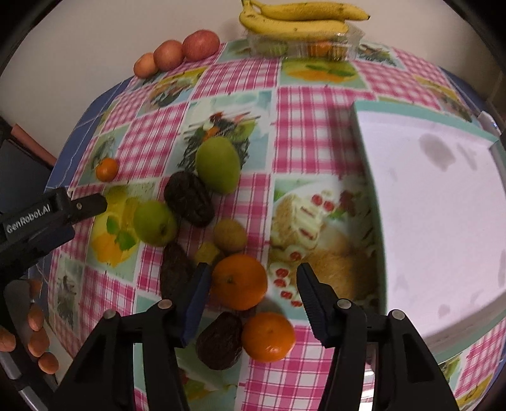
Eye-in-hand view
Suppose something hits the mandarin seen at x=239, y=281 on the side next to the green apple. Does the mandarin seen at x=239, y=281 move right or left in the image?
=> right
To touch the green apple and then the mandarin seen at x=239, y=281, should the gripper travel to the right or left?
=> right
